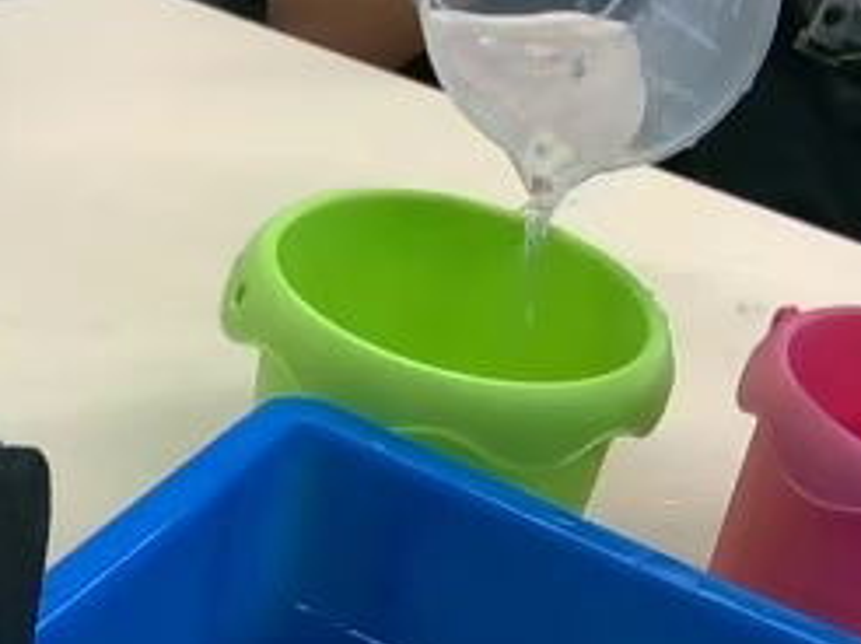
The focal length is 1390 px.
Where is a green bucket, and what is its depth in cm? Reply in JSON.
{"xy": [355, 299], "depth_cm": 41.3}
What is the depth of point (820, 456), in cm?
31.4
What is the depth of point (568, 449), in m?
0.348
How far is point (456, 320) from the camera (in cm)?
42.9
